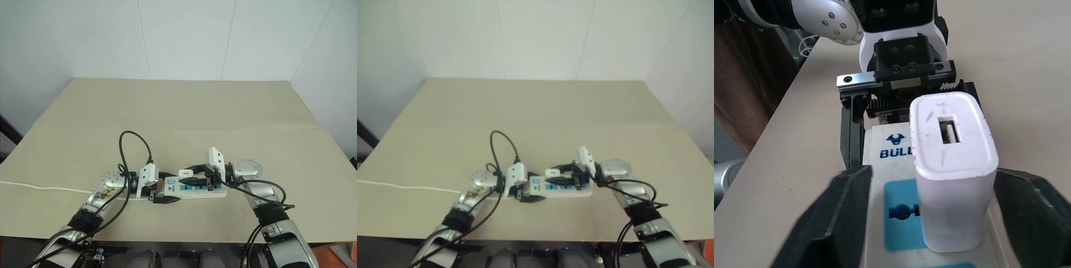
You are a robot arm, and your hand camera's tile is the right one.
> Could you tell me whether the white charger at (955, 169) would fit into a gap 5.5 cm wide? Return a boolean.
true
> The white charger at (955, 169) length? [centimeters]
approximately 6.3 cm
